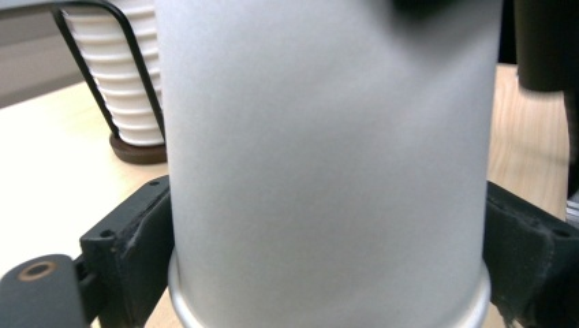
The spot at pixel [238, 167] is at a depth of 5.1 centimetres.
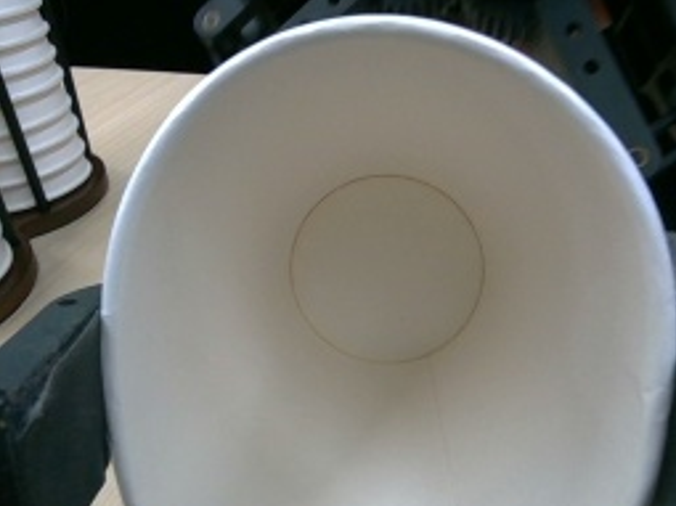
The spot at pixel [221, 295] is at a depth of 10.4 centimetres.
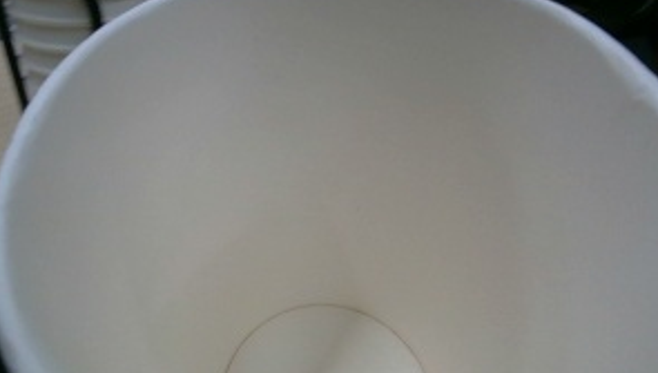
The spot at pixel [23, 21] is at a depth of 22.6 centimetres.
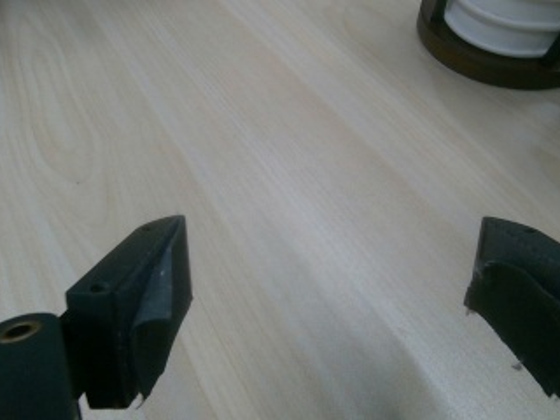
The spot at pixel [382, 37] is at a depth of 23.3 centimetres.
